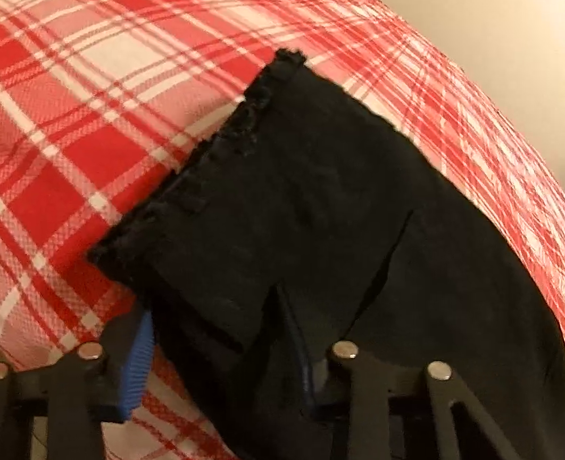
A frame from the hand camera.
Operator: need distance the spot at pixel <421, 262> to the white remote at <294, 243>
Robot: Not in this picture
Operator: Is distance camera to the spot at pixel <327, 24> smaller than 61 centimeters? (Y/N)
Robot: Y
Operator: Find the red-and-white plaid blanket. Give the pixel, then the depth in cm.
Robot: <50, 98>, 14 centimeters
